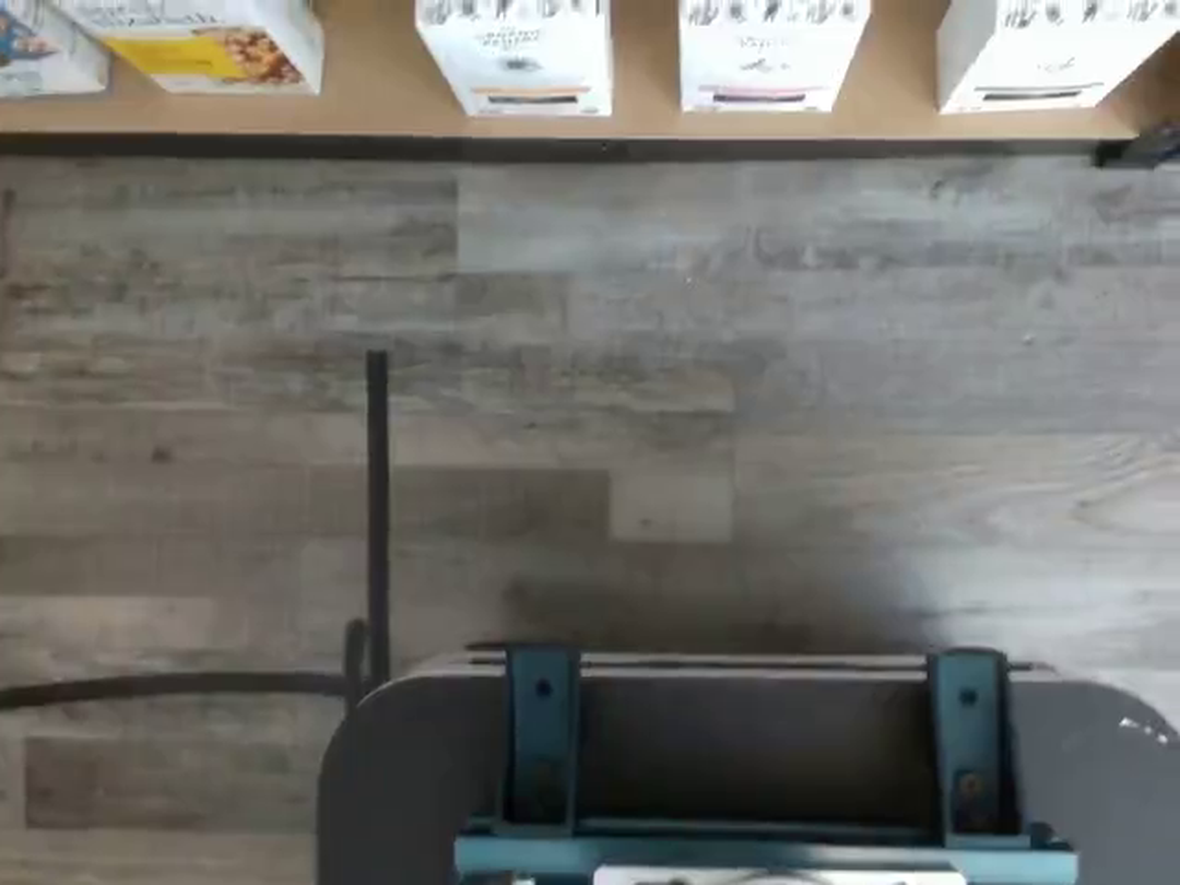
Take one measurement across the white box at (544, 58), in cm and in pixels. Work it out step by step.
Physical size ≈ 12.4 cm
Opposite edges: (436, 58), (611, 58)
Apparent size = 611 − 436 = 175 px
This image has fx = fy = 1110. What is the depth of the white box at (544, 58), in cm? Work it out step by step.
Distance from the camera = focal length × physical size / apparent size = 1110 × 12.4 / 175 = 78.7 cm
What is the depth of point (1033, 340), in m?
0.950
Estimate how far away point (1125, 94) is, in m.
0.875
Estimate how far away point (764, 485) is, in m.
0.963
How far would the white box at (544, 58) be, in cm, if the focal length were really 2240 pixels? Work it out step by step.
Distance from the camera = focal length × physical size / apparent size = 2240 × 12.4 / 175 = 158.7 cm
